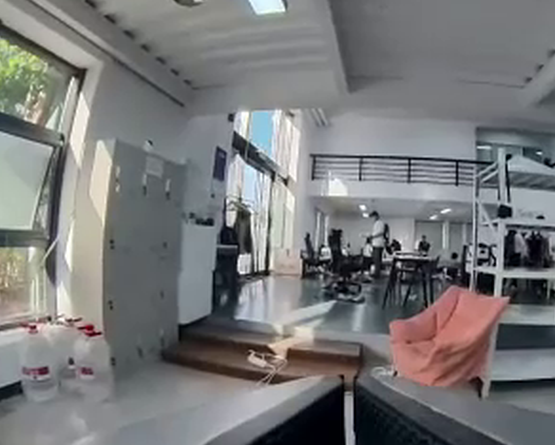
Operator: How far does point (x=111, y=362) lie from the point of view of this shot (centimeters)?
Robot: 197.2
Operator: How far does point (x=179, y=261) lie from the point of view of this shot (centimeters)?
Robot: 286.1
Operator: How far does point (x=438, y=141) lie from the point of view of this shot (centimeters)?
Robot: 458.7
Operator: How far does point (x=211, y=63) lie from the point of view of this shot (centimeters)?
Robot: 280.5
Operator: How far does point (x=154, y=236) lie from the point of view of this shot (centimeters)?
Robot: 254.6
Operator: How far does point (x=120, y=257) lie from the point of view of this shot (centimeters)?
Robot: 219.5
